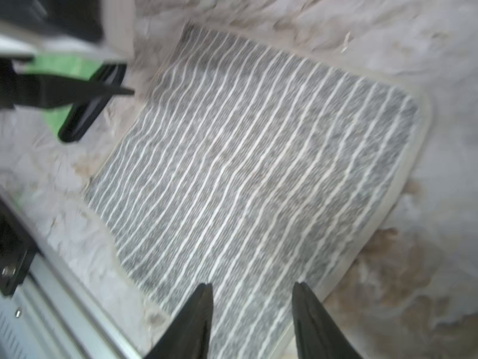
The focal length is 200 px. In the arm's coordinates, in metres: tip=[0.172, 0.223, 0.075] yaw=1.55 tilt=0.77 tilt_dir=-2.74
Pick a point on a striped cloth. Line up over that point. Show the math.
Striped cloth: pixel (237, 192)
Spot straight below the gripper: (284, 269)
Offset right in the picture ≈ -0.040 m
Offset up in the picture ≈ 0.056 m
Picture right, in the arm's axes = (cos(yaw), sin(yaw)) = (cos(1.55), sin(1.55)) = (0.021, 1.000)
Picture up, in the arm's axes = (-sin(yaw), cos(yaw)) = (-1.000, 0.021)
Move = offset right × picture right + offset up × picture up = -0.040 × (0.021, 1.000) + 0.056 × (-1.000, 0.021) = (-0.057, -0.039) m
New position = tip + move = (0.172, 0.223) + (-0.057, -0.039) = (0.115, 0.184) m
Length of the move = √((-0.057)² + (-0.039)²) = 0.069 m
Lined up before the move (within 0.02 m)? 0.069 ≥ 0.02, so no
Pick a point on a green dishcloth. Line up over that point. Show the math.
Green dishcloth: pixel (73, 66)
Spot straight below the gripper: (284, 269)
Offset right in the picture ≈ -0.275 m
Offset up in the picture ≈ 0.224 m
Picture right, in the arm's axes = (cos(yaw), sin(yaw)) = (cos(1.55), sin(1.55)) = (0.021, 1.000)
Picture up, in the arm's axes = (-sin(yaw), cos(yaw)) = (-1.000, 0.021)
Move = offset right × picture right + offset up × picture up = -0.275 × (0.021, 1.000) + 0.224 × (-1.000, 0.021) = (-0.230, -0.270) m
New position = tip + move = (0.172, 0.223) + (-0.230, -0.270) = (-0.058, -0.047) m
Length of the move = √((-0.230)² + (-0.270)²) = 0.355 m
Lined up before the move (within 0.02 m)? 0.355 ≥ 0.02, so no
